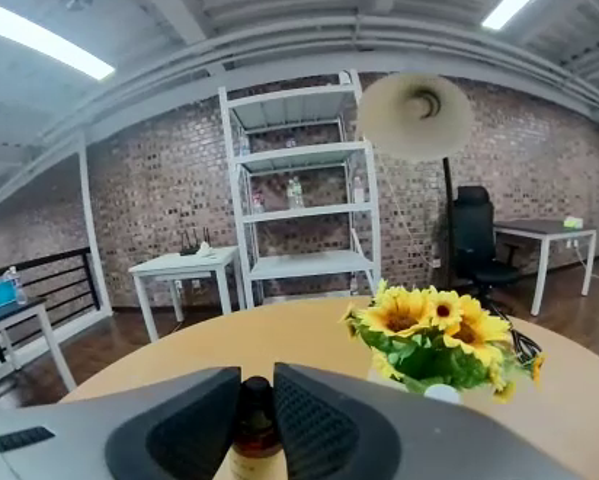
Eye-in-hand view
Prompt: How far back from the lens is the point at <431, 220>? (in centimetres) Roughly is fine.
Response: 218

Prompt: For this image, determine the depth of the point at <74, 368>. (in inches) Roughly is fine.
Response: 42

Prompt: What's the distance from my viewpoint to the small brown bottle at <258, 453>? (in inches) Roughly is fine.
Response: 3

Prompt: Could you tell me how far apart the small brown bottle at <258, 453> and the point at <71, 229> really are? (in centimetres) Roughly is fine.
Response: 388

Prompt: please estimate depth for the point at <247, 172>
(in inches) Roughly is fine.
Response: 80

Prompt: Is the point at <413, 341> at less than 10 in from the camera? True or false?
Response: True.

